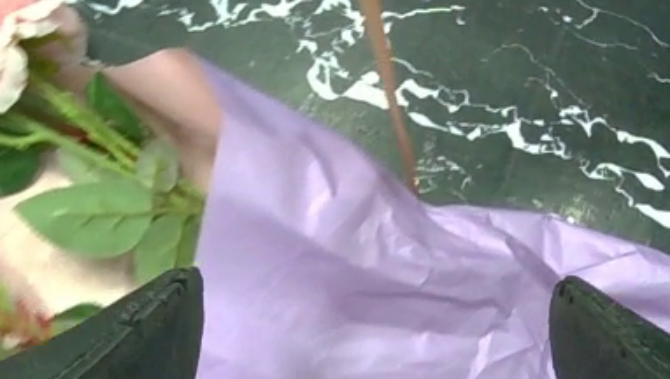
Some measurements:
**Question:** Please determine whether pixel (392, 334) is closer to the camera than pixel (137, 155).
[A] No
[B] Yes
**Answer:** B

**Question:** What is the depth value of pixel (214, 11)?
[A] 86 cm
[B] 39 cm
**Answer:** B

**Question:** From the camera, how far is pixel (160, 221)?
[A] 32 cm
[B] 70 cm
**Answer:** A

